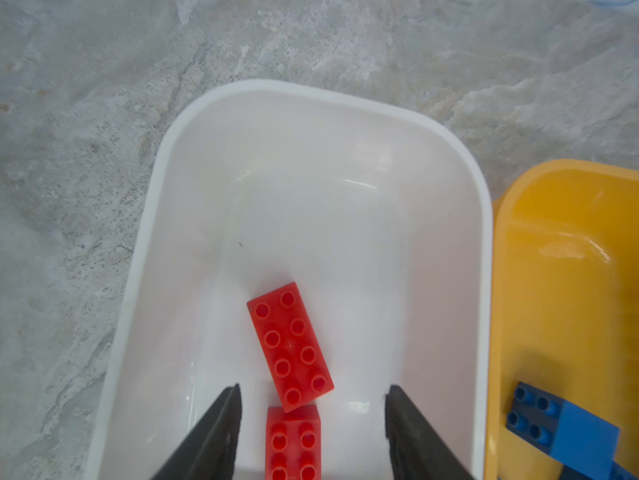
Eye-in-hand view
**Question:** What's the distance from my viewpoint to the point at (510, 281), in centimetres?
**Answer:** 20.1 centimetres

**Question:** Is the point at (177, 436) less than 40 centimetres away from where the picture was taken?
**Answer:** yes

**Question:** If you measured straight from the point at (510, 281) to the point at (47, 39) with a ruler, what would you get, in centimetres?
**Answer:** 37.0 centimetres

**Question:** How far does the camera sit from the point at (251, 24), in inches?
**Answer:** 8.2 inches

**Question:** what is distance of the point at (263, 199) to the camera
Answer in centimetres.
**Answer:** 18.6 centimetres

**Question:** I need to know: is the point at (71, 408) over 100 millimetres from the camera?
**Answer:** yes

